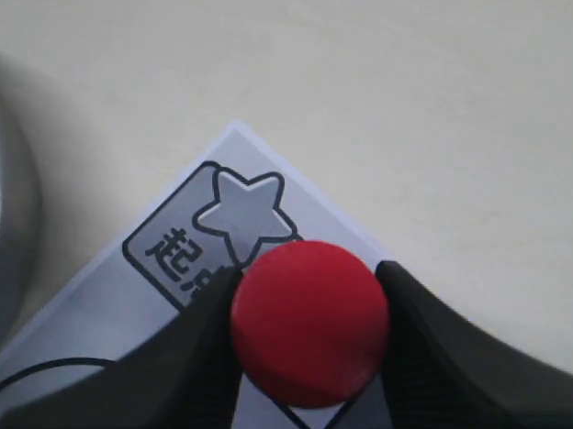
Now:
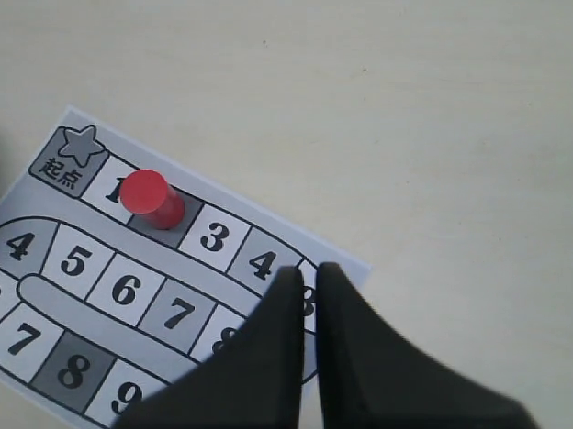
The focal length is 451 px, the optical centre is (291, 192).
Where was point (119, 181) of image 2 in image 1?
hidden
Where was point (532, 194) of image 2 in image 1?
out of view
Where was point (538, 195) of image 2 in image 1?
out of view
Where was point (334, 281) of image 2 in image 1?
on the gripper
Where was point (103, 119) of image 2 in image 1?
[301, 165]
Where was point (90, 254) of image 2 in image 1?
out of view
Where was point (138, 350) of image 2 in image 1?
out of view
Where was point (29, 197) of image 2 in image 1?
[115, 311]
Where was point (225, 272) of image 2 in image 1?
out of view
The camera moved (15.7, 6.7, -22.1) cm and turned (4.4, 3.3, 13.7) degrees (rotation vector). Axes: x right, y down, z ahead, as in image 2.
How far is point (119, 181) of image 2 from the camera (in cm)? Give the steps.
Match in image 1: hidden, so can't triangulate
Depth by eye ≈ 38.4 cm
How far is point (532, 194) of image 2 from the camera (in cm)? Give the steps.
Match in image 1: out of view, so can't triangulate
Depth by eye ≈ 38.2 cm
